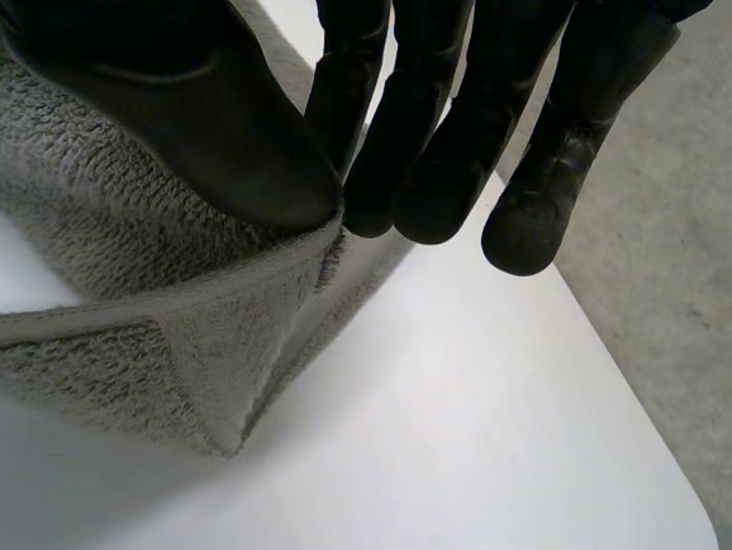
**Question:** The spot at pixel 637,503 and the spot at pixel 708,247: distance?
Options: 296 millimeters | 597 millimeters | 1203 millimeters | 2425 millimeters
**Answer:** 296 millimeters

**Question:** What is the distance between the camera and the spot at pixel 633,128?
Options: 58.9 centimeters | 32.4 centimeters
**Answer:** 58.9 centimeters

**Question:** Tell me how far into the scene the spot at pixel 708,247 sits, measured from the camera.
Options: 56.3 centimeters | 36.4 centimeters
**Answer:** 56.3 centimeters

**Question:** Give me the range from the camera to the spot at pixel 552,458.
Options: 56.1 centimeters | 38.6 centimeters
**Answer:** 38.6 centimeters

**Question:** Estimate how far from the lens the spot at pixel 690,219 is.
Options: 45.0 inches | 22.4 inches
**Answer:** 22.4 inches

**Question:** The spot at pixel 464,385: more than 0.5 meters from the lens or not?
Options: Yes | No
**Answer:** No

